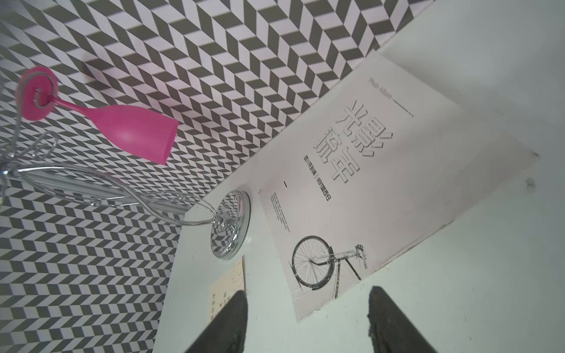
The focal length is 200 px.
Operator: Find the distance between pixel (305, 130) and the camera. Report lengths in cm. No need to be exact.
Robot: I'd estimate 35 cm.
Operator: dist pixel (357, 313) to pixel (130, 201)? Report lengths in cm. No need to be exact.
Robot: Somewhere around 83 cm.
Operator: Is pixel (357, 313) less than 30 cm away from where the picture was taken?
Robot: Yes
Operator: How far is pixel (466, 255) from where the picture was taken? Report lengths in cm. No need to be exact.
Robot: 15 cm.
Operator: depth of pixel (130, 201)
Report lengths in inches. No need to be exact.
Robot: Maybe 28 in.
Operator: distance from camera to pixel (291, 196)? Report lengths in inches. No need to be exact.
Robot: 12 in, roughly.
